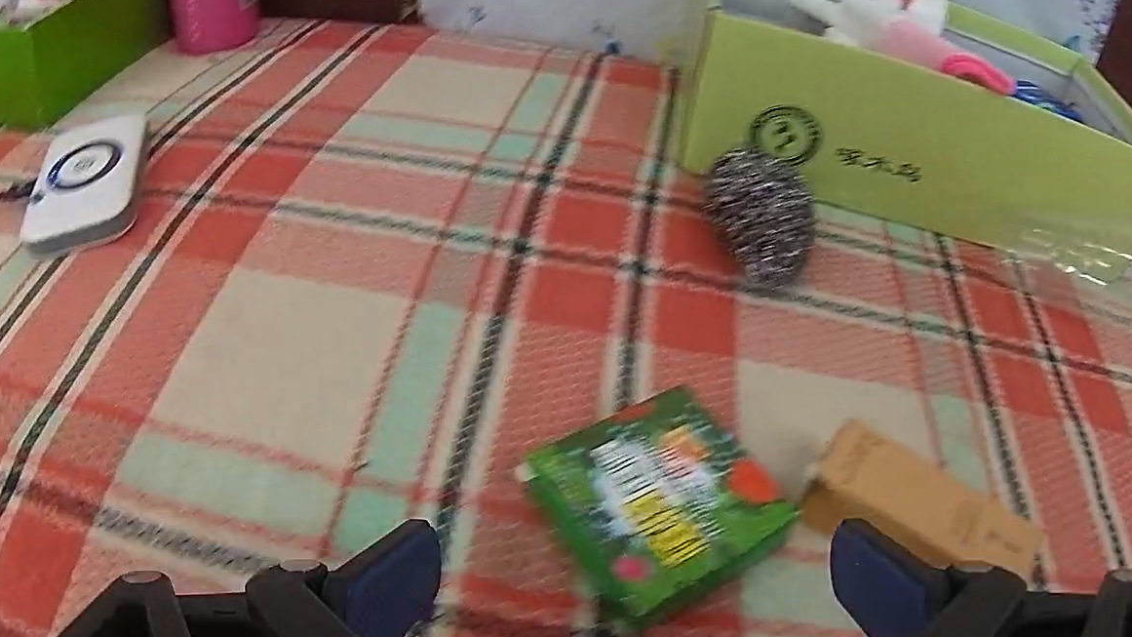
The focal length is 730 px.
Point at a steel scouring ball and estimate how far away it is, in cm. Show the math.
Location: (760, 215)
Endpoints: (722, 239), (809, 190)
Span in pixels = √((809 − 722)² + (239 − 190)²) = 100 px
True span ≈ 4.3 cm
Distance = focal length × true span / span in pixels = 730 × 4.3 / 100 = 31.4 cm
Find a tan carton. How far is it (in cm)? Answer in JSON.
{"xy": [920, 507], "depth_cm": 21.3}
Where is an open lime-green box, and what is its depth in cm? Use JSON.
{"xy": [916, 151], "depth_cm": 33.0}
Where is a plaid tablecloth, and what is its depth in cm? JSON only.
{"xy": [274, 317], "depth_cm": 24.9}
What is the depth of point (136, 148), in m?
0.28
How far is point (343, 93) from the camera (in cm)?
36.7
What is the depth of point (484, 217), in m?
0.31
